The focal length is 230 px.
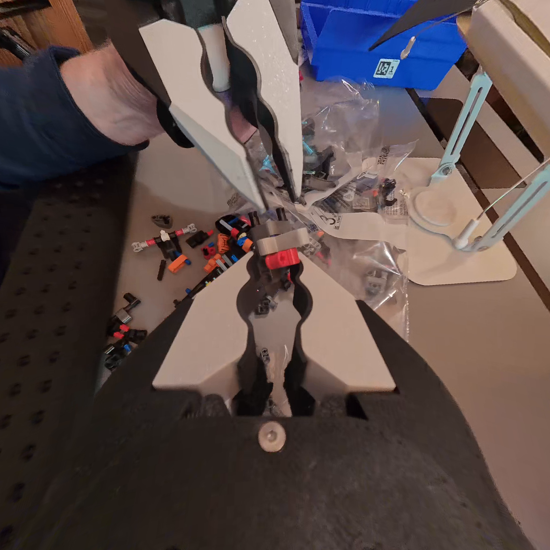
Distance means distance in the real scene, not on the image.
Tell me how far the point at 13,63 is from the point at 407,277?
0.838 meters

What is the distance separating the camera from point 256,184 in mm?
114

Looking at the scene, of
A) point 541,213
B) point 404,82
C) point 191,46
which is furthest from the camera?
point 404,82

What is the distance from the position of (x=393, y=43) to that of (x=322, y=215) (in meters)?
0.396

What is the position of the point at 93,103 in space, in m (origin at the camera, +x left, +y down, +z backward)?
(0.162, -0.154, -0.209)

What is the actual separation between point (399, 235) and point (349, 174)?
9.3 centimetres

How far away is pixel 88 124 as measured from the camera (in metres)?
0.220

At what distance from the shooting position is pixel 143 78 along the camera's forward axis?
0.361 feet

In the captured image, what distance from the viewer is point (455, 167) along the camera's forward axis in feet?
1.264

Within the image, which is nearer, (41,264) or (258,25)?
(258,25)

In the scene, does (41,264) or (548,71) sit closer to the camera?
(548,71)

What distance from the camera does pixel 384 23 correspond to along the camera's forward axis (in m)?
0.391

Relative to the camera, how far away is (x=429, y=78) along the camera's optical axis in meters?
0.477

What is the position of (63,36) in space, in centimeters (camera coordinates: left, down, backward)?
(45.0, -50.8, -49.7)

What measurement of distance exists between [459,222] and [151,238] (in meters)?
0.416

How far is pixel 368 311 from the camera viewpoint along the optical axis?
8.9 centimetres

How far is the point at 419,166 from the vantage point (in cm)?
38.1

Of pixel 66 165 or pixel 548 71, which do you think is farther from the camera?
pixel 66 165

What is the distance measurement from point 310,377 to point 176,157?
36.7 centimetres

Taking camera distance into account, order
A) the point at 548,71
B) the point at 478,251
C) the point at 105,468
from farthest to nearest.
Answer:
1. the point at 478,251
2. the point at 548,71
3. the point at 105,468

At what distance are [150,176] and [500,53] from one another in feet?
1.261

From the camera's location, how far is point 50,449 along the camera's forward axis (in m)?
0.167

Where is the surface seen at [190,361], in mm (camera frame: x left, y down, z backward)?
(25, 26, -69)
